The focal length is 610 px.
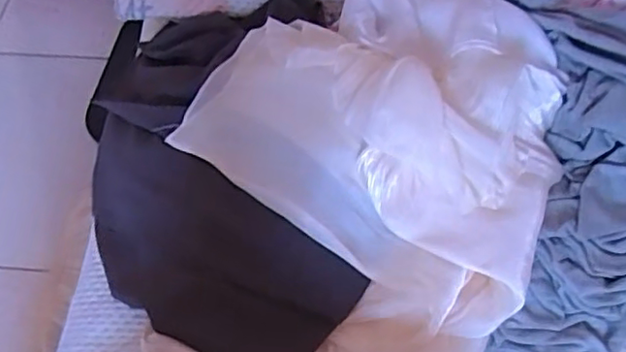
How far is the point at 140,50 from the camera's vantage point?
0.789 meters

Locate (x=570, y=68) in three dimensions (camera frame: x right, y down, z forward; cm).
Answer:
(26.6, -11.1, 62.0)

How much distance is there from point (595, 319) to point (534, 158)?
16.5 centimetres

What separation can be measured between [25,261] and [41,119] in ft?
1.240

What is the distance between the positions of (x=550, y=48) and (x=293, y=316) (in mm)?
374

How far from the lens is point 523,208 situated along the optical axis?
0.566 metres

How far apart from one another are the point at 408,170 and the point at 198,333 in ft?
0.832

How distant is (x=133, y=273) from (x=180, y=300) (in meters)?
0.068

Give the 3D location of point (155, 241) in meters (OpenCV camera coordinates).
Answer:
(-0.159, 0.067, 0.635)

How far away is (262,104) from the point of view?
639 millimetres

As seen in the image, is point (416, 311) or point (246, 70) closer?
point (416, 311)

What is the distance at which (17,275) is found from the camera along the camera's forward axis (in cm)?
121.2

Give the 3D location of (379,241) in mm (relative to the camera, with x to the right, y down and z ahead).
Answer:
(64, 63, 585)

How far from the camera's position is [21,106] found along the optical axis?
1.496 metres

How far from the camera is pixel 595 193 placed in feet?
1.914

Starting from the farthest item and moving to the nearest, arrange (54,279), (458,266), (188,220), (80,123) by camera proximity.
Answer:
(80,123) → (54,279) → (188,220) → (458,266)

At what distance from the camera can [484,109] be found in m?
0.573

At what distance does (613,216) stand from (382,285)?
238 mm

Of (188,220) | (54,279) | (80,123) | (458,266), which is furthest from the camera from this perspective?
(80,123)

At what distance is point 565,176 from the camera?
601 mm

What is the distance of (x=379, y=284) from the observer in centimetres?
57.8

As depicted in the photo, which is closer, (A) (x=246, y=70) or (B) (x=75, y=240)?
(A) (x=246, y=70)

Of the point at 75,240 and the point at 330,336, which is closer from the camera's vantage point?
the point at 330,336
